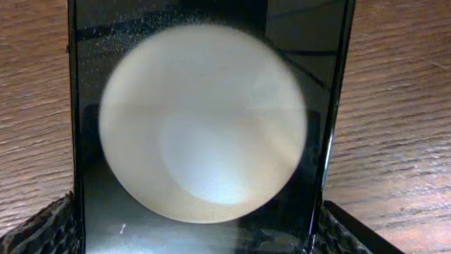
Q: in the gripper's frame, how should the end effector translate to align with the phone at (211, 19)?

Right 0.1 inches, up 2.2 inches

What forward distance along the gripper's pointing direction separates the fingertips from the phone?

Around 0.5 inches

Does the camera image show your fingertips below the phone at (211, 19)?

Yes

